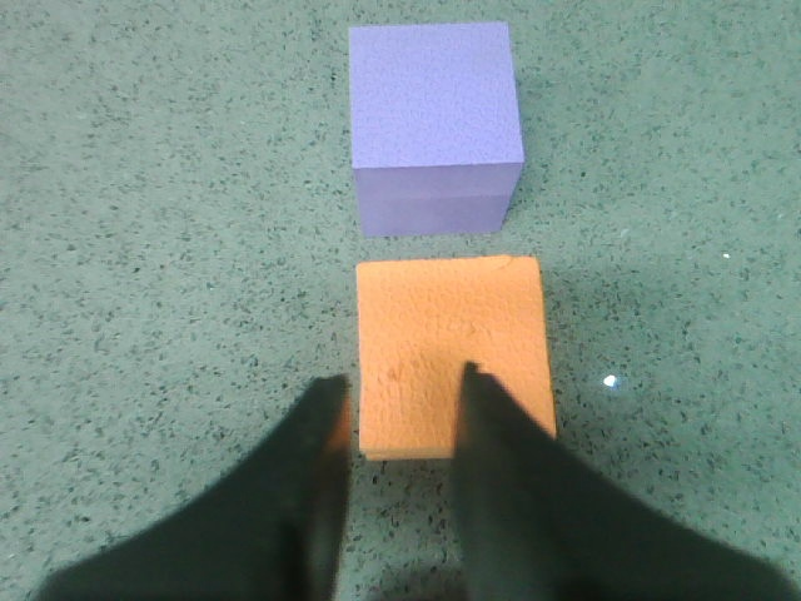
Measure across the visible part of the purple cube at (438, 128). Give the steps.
Real span ≈ 6.0 cm
Endpoints: (352, 131), (520, 126)
Apparent span = sqrt((520 - 352)^2 + (131 - 126)^2) = 168 px
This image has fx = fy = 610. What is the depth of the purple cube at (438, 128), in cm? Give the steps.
Depth = focal length * real span / apparent span = 610 * 6.0 / 168 = 21.8 cm
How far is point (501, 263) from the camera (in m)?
0.200
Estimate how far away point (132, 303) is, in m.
0.259
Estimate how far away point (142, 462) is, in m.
0.237
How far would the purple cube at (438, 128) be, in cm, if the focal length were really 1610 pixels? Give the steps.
Depth = focal length * real span / apparent span = 1610 * 6.0 / 168 = 57.5 cm
